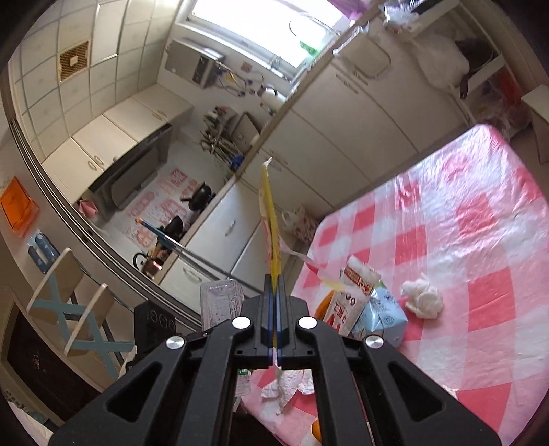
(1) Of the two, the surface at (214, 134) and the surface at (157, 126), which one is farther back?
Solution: surface at (214, 134)
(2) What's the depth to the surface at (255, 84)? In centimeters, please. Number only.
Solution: 146
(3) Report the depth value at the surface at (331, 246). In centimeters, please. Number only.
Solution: 46
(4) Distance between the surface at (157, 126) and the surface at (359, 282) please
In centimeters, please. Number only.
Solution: 201
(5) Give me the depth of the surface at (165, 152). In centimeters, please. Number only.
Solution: 177
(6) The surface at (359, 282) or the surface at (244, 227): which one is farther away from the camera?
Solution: surface at (244, 227)
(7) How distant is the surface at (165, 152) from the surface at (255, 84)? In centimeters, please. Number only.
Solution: 105
